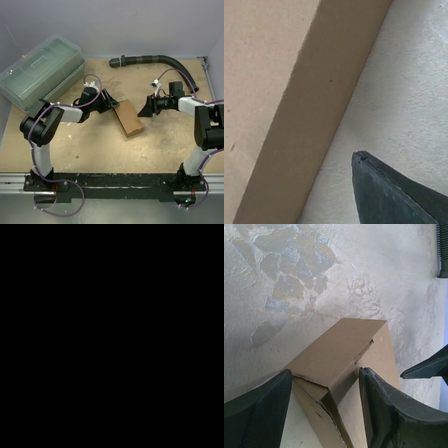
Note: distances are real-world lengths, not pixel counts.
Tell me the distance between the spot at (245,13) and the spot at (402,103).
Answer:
8.4 centimetres
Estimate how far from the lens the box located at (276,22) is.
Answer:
16.3 centimetres
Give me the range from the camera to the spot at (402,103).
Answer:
18.7 centimetres
